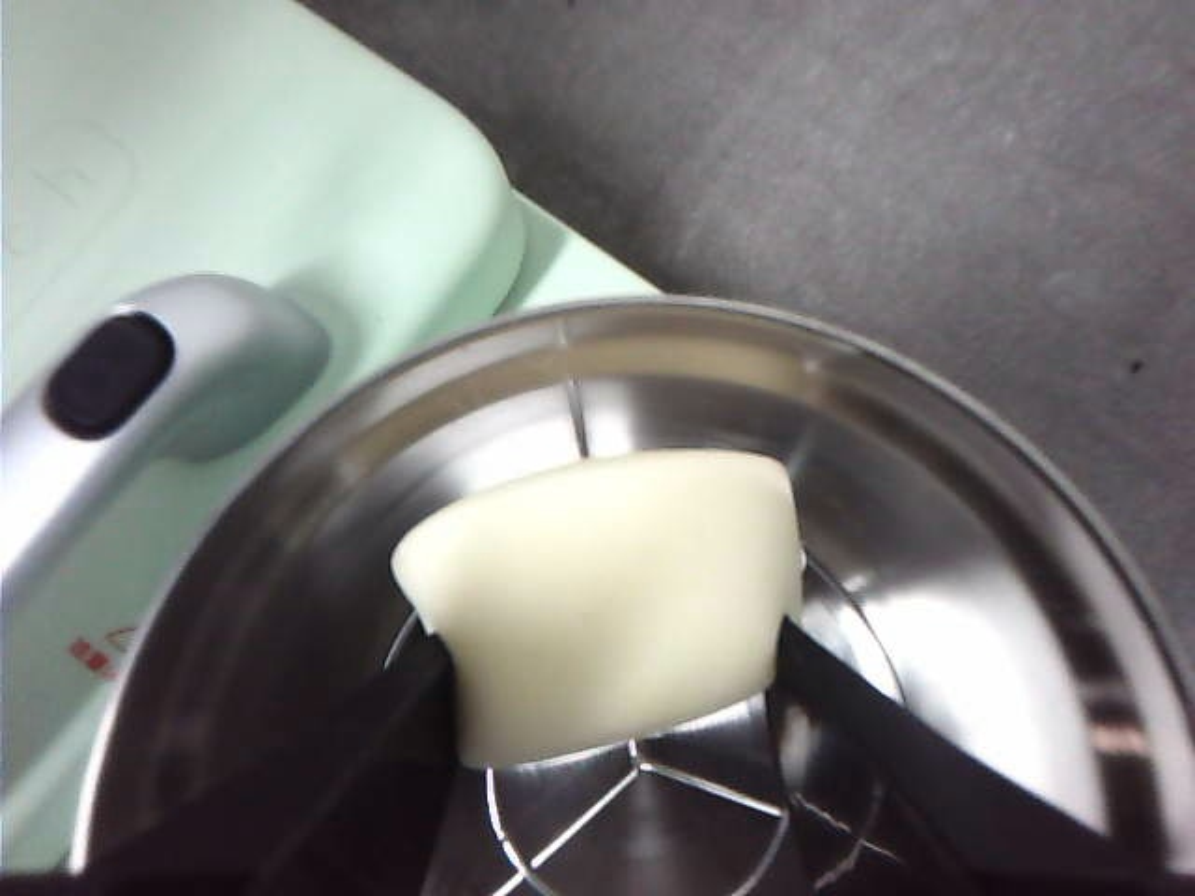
Measured side to side, is the smooth loaf-shaped bun located at (x=598, y=588) larger than 0.066 m?
no
How much distance separates the camera from the small steamer located at (x=971, y=562)? Measure in metres. A rough figure will do.
0.12 m
